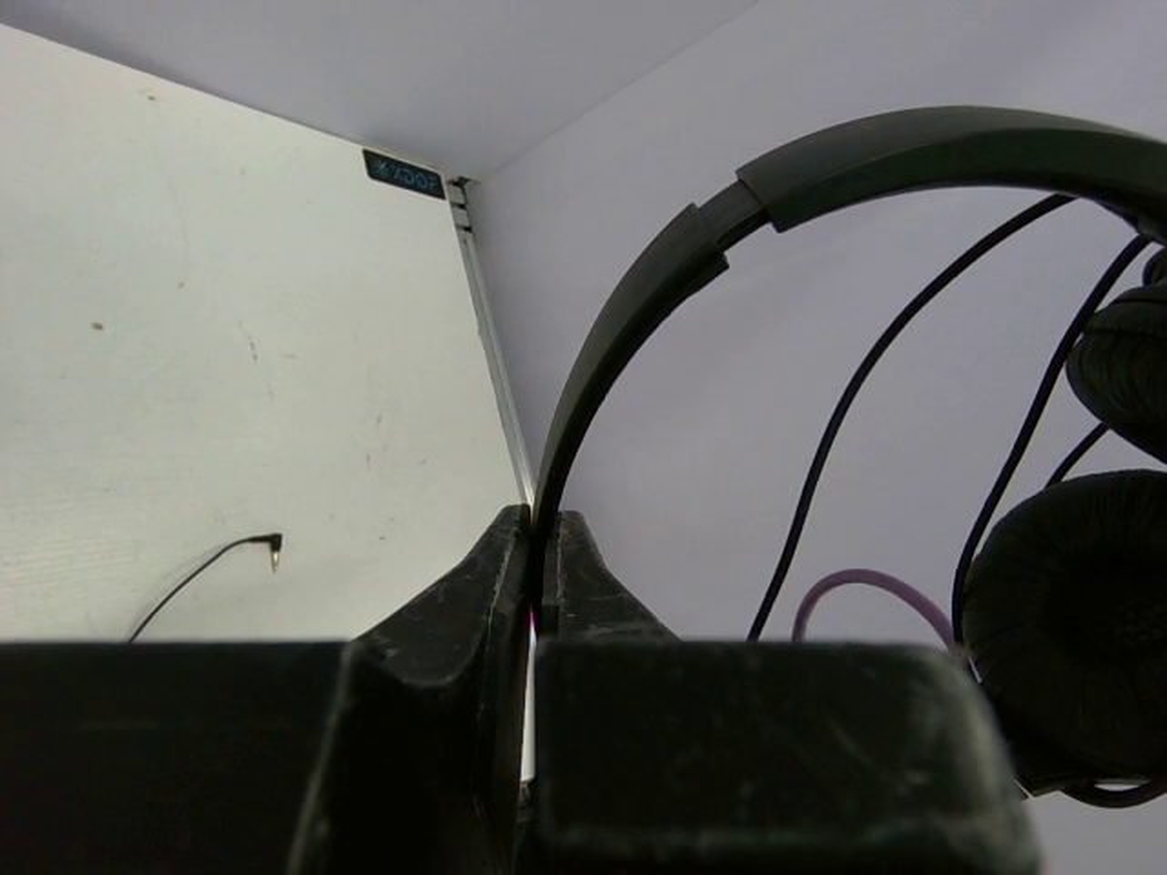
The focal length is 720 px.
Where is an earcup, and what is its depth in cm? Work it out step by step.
Pixel: (1067, 638)
Opposite edges: (1063, 482), (1063, 762)
Span in pixels = 762 - 482 = 280 px
Physical span ~ 6.4 cm
Depth = focal length * physical span / span in pixels = 720 * 6.4 / 280 = 16.5 cm
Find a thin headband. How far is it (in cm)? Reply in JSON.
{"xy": [821, 174], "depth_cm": 9.5}
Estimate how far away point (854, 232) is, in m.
0.638
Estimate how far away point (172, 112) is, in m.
0.570
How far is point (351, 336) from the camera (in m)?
0.658
